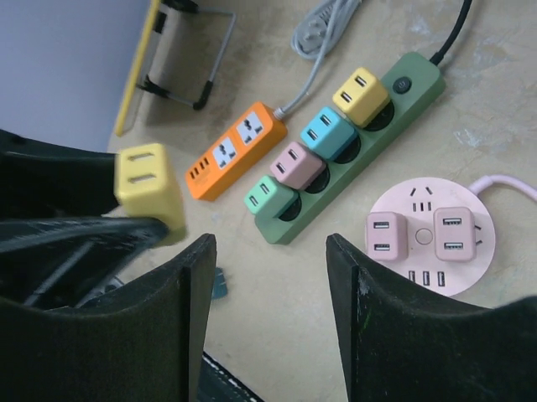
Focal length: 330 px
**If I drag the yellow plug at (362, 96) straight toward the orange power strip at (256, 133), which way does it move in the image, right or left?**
left

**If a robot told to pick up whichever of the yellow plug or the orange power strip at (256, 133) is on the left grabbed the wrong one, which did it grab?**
the yellow plug

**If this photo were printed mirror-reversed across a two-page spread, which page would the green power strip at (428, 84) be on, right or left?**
left

